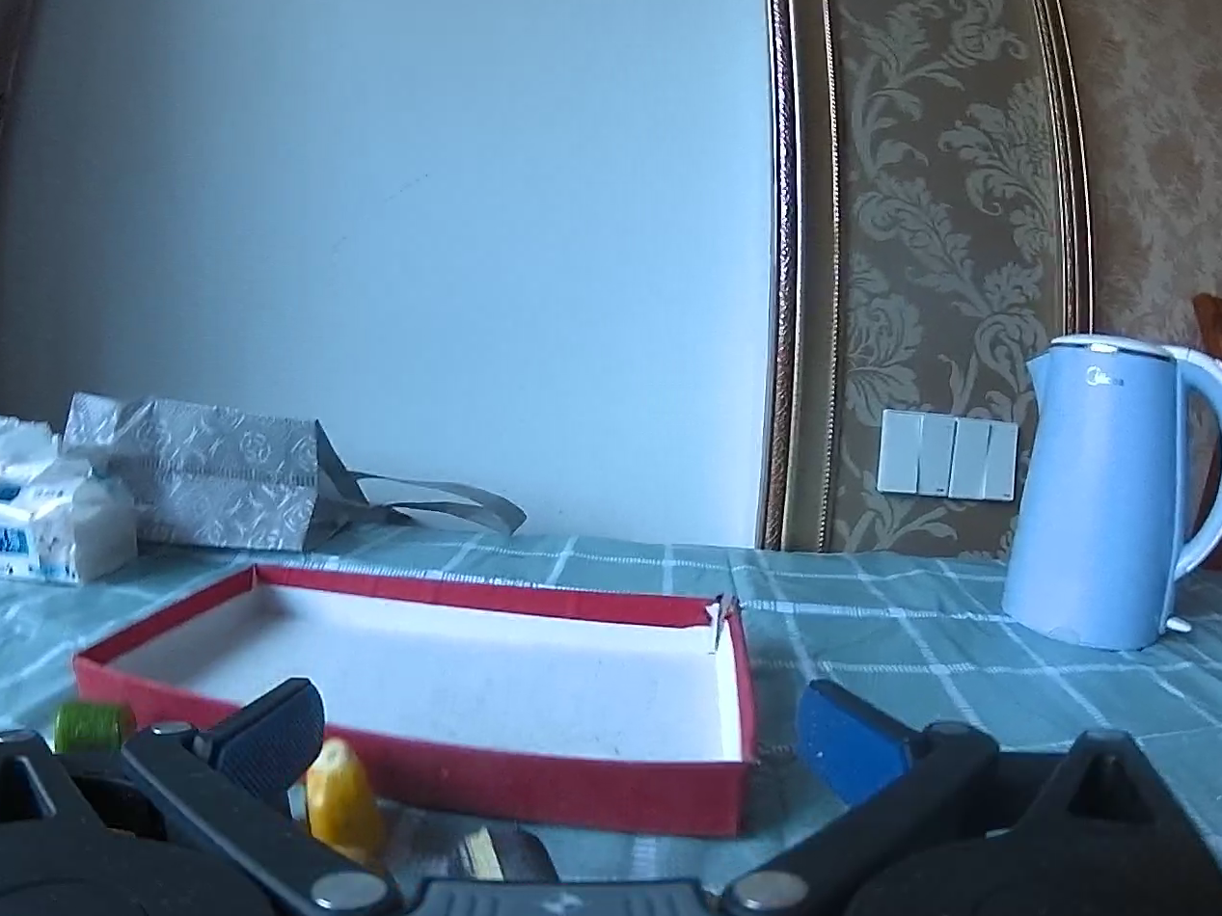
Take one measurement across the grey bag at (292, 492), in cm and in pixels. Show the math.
True size: about 11.1 cm
Edge pixels: (286, 548), (300, 420)
Size in pixels = sqrt((300 - 286)^2 + (548 - 420)^2) = 129 px
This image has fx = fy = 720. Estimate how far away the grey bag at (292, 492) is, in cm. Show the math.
Distance = focal length * true size / size in pixels = 720 * 11.1 / 129 = 62.0 cm
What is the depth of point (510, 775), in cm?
25.3
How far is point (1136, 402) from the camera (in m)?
0.401
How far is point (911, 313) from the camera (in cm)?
70.1
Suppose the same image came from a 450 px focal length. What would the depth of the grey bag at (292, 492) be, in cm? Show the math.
Distance = focal length * true size / size in pixels = 450 * 11.1 / 129 = 38.7 cm
